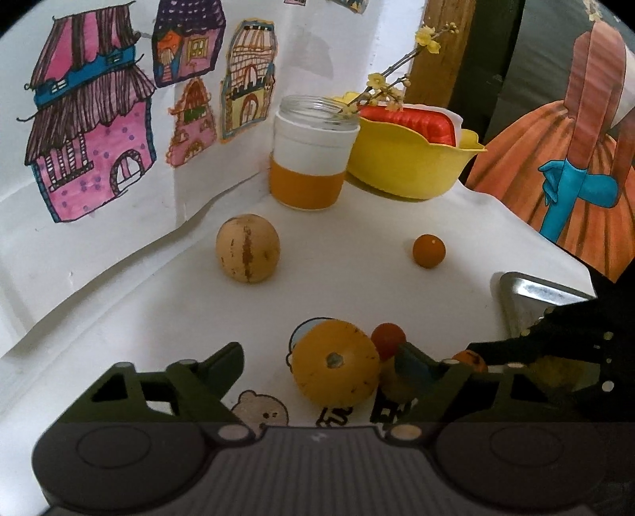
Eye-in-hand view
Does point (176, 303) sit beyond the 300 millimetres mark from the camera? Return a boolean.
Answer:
false
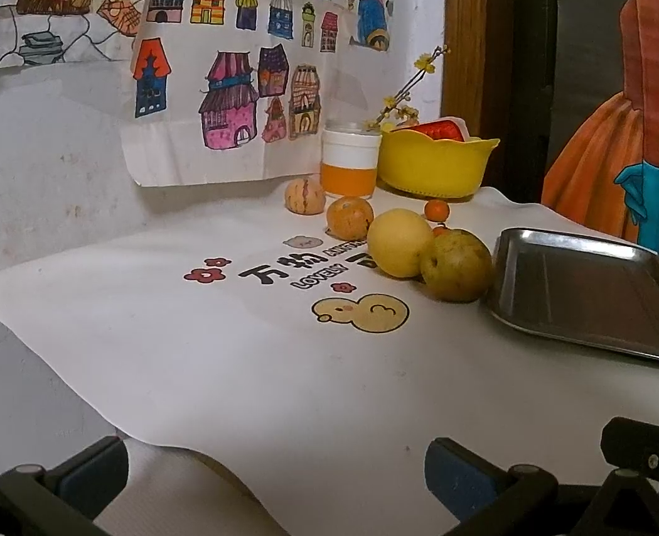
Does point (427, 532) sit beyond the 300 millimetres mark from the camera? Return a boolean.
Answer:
false
